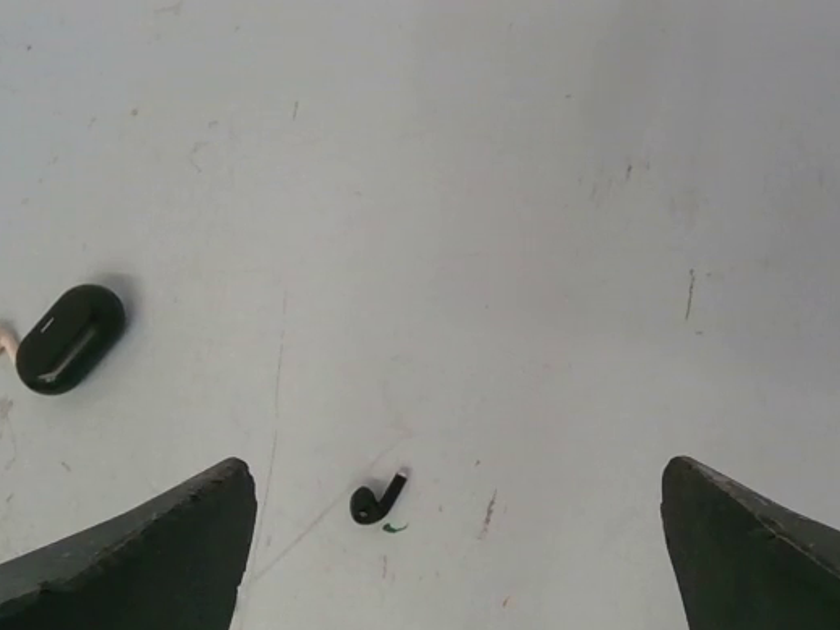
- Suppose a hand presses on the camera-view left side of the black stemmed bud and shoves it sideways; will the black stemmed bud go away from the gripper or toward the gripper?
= toward the gripper
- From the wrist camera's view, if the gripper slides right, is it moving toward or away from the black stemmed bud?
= away from
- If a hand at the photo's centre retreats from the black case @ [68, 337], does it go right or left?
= right
